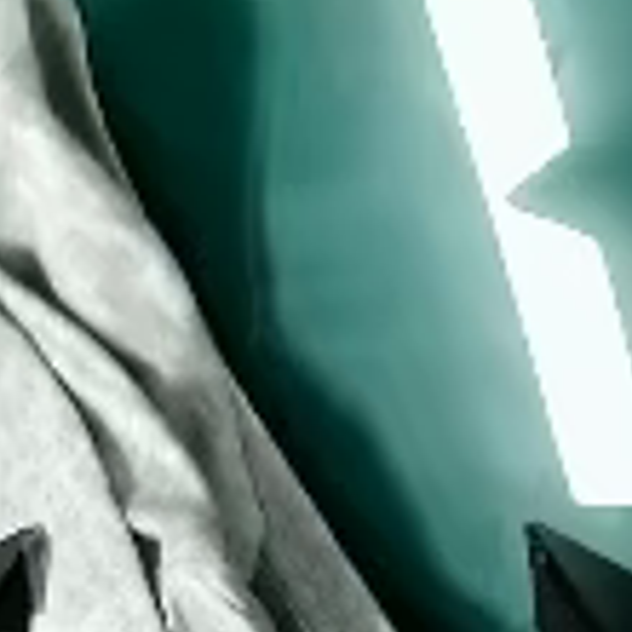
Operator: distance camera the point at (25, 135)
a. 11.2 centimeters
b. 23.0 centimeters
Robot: b
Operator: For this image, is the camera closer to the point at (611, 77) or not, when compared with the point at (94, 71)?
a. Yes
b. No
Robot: a
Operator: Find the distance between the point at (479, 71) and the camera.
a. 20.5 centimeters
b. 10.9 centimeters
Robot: a
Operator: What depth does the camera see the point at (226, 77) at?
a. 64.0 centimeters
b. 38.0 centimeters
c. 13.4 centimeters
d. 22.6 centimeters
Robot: d
